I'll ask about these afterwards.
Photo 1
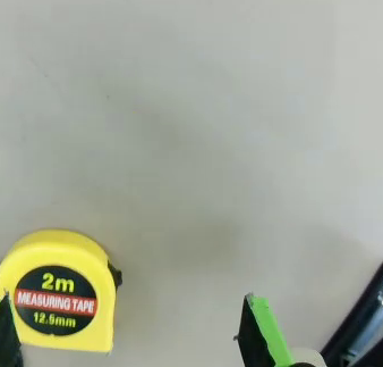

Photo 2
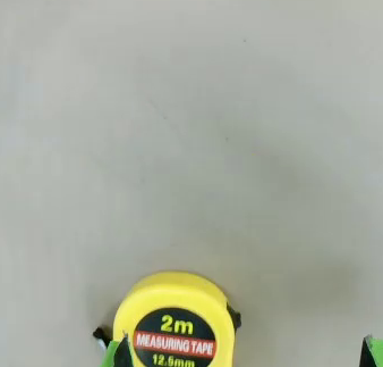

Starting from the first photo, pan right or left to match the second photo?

left

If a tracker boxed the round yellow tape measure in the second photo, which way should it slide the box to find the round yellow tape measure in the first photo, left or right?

left

